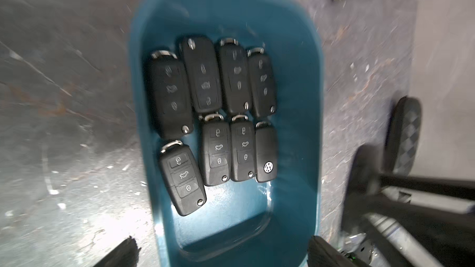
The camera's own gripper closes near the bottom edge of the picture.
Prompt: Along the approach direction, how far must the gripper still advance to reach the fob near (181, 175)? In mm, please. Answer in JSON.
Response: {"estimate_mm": 75}

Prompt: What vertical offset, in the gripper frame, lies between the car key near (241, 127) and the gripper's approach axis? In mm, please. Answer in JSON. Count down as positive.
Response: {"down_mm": -24}

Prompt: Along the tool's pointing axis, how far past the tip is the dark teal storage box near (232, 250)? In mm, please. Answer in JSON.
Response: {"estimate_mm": 77}

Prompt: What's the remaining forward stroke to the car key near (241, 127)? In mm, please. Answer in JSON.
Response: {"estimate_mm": 115}

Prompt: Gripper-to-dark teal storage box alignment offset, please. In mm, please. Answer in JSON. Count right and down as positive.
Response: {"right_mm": 12, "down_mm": 108}

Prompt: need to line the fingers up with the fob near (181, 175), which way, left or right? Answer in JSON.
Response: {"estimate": "left"}

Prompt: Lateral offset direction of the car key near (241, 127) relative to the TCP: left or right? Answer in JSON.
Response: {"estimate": "right"}

